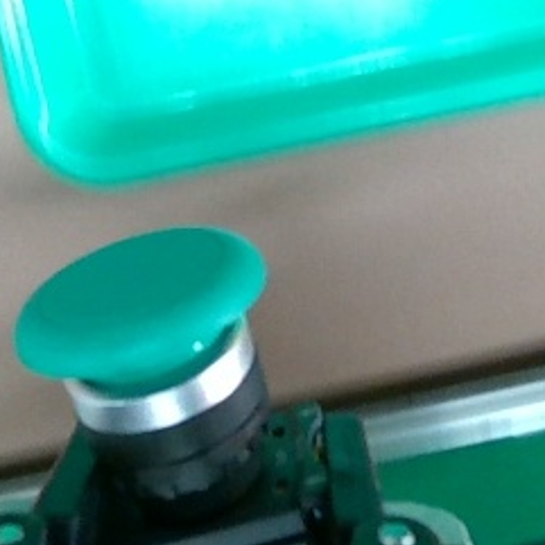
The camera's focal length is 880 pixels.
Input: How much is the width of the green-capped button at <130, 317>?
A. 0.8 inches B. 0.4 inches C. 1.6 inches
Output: C. 1.6 inches
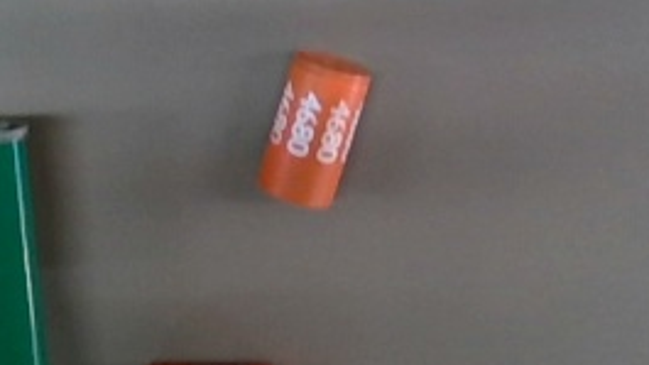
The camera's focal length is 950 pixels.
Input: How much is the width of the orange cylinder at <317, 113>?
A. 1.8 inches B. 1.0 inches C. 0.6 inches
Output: A. 1.8 inches
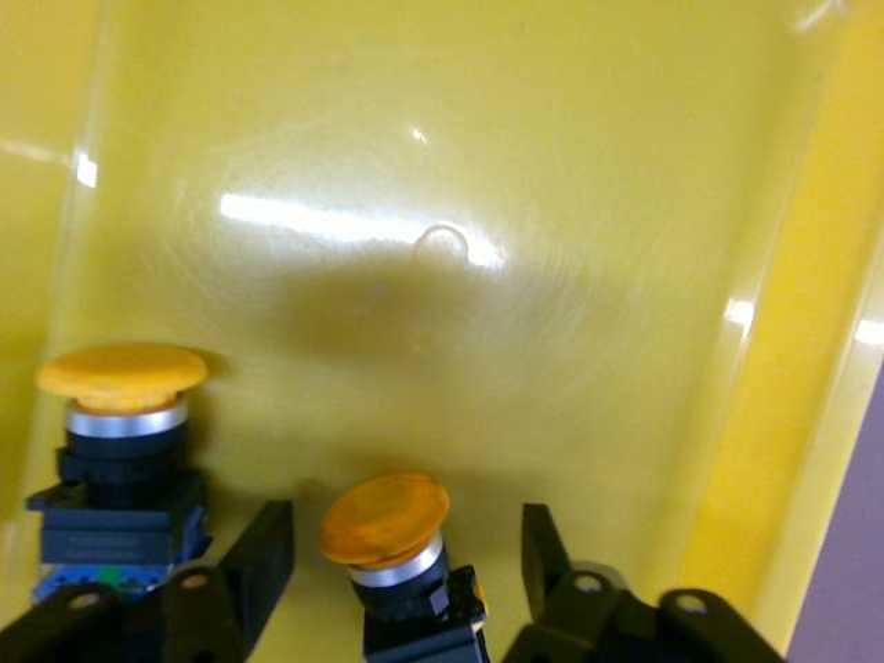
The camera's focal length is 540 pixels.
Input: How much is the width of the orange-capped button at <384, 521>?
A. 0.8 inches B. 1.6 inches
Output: B. 1.6 inches
